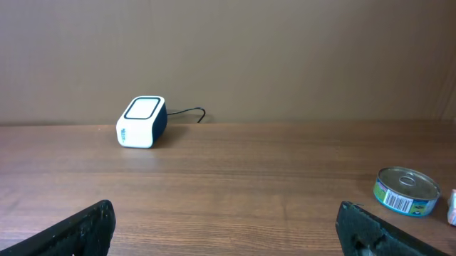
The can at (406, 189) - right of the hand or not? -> yep
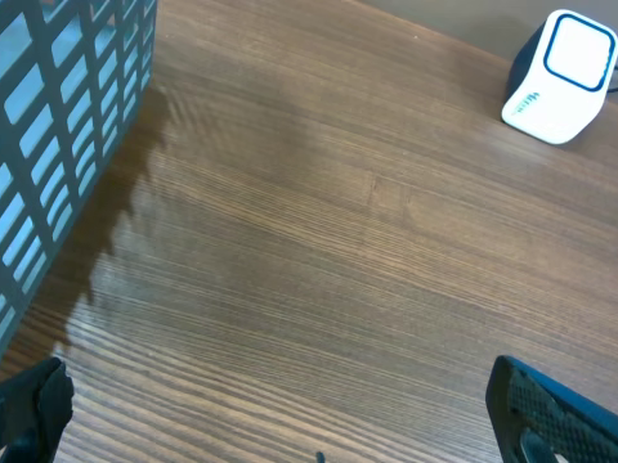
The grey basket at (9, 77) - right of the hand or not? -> nope
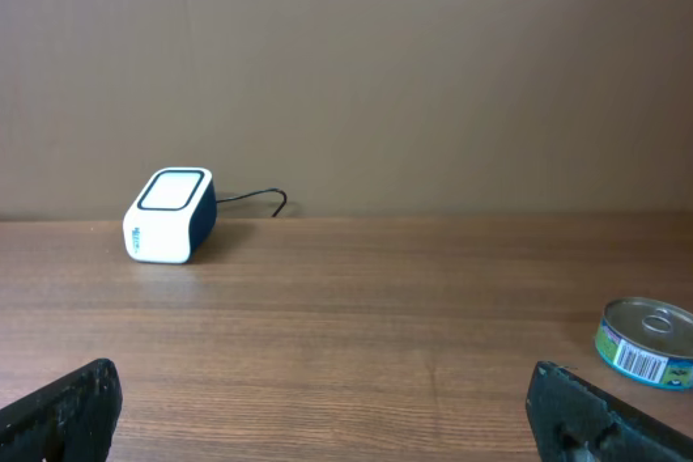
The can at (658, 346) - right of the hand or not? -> yep
